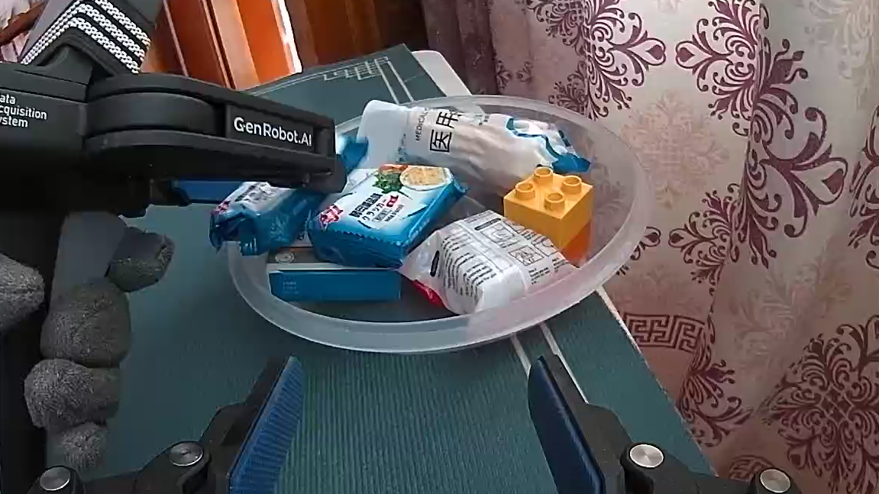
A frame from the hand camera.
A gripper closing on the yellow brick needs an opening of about 0.038 m.
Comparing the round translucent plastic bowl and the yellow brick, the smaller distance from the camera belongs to the round translucent plastic bowl.
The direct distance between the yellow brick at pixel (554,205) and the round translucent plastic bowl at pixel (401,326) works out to 0.087 m.
